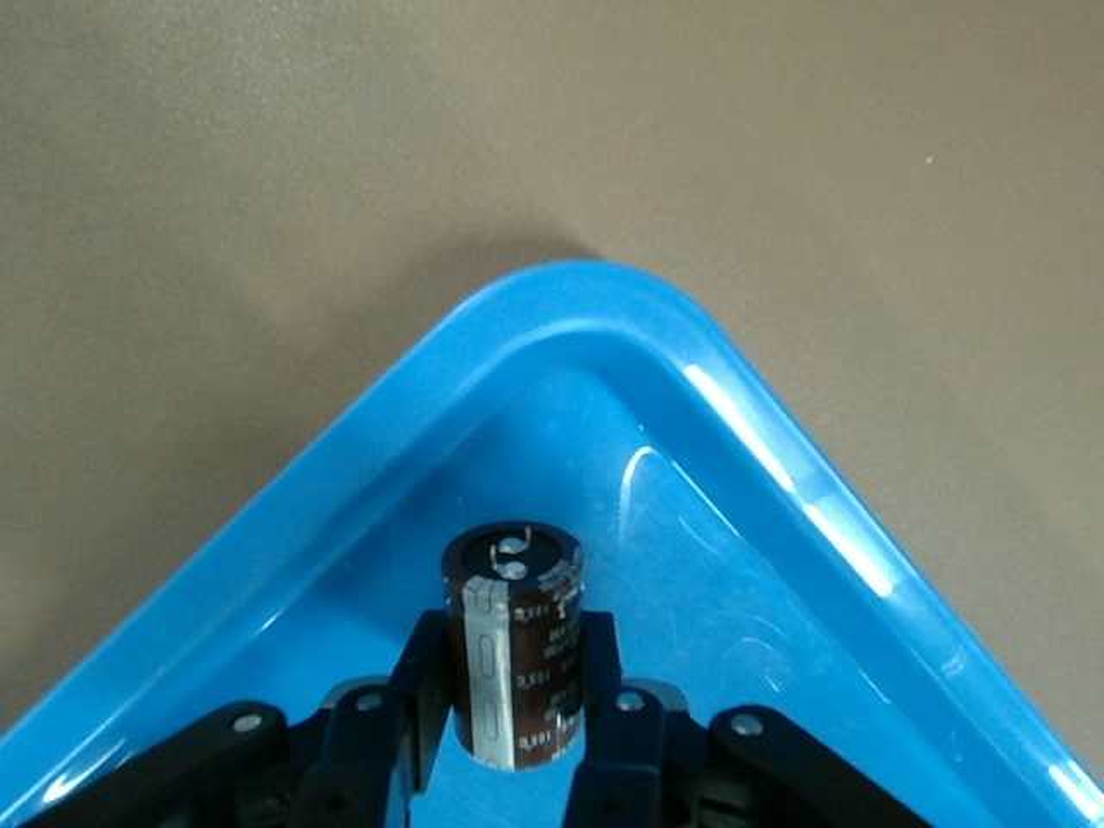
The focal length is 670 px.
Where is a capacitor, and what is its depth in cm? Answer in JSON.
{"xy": [511, 573], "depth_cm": 13.2}
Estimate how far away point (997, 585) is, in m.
0.185
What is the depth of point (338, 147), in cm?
14.6
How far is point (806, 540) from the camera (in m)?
0.148
